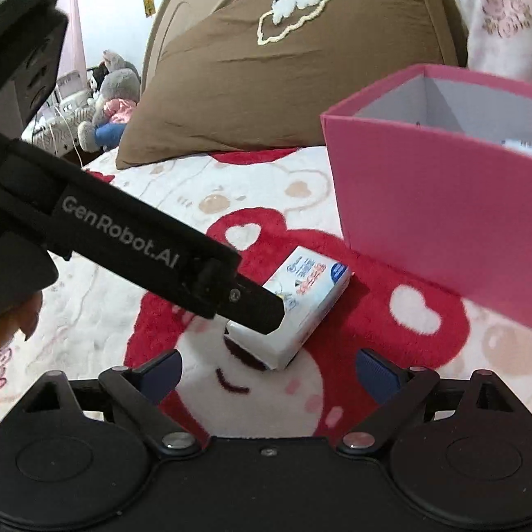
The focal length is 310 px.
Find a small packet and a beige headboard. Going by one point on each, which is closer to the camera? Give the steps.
Small packet: pixel (309, 283), depth ~ 18.8 cm
Beige headboard: pixel (163, 32), depth ~ 59.3 cm
Depths: 18.8 < 59.3
Closer: small packet
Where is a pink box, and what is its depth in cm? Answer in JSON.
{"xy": [484, 220], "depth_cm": 12.7}
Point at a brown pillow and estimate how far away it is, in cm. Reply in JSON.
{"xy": [220, 91], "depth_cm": 38.9}
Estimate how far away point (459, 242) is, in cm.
14.9
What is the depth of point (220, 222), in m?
0.301
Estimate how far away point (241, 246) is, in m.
0.265
